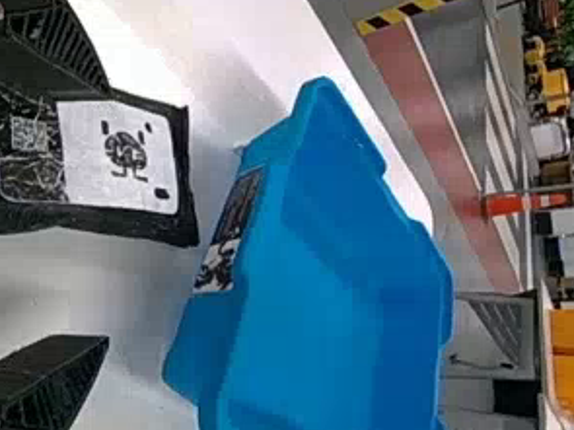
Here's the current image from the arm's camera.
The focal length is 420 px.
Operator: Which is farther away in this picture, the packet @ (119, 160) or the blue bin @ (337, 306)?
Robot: The blue bin
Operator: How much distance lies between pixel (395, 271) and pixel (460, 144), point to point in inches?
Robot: Approximately 162.0 inches
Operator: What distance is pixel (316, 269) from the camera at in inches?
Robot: Approximately 15.5 inches
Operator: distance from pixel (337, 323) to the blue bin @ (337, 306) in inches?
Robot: Approximately 0.7 inches
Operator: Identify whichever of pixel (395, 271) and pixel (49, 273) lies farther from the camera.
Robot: Pixel (395, 271)
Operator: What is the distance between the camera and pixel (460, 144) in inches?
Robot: Approximately 165.2 inches
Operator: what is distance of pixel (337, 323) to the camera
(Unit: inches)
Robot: Approximately 16.3 inches
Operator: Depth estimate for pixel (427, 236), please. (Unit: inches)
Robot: Approximately 17.4 inches
